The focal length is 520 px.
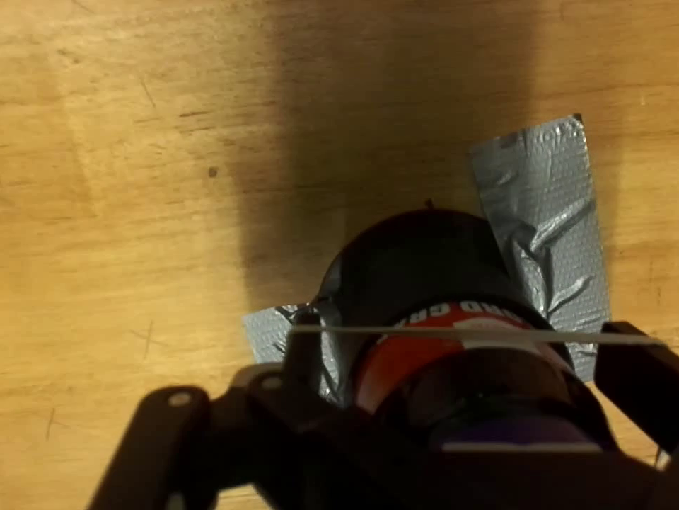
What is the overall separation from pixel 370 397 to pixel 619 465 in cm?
6.8

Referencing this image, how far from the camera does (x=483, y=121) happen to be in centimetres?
21.2

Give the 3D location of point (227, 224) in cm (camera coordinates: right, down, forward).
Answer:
(-4.8, -1.3, 22.5)

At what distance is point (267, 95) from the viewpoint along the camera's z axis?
0.210 meters

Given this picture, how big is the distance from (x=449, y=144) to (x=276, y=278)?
0.309ft

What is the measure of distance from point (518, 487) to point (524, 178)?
0.520ft

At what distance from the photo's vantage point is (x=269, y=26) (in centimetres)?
20.3

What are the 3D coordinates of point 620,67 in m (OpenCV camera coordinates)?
(0.113, -0.076, 0.205)

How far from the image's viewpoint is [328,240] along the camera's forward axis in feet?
0.743

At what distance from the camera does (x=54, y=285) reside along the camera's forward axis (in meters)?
0.234

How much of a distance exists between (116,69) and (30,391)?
152mm

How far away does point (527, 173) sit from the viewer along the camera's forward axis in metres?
0.217

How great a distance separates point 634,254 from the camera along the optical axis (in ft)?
0.746

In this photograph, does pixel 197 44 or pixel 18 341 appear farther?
pixel 18 341

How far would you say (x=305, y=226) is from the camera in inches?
8.85

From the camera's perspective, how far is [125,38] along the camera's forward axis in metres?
0.205

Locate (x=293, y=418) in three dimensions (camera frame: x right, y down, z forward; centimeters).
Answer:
(-0.9, 3.2, 10.2)

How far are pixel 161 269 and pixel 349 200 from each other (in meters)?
0.088

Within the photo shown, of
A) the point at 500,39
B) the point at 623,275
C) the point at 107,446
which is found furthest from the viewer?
the point at 107,446

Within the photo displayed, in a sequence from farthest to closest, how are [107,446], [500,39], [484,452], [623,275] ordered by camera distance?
[107,446], [623,275], [500,39], [484,452]

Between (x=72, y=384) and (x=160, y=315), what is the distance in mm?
56

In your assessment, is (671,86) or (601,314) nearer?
(671,86)

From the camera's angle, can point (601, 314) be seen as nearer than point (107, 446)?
Yes
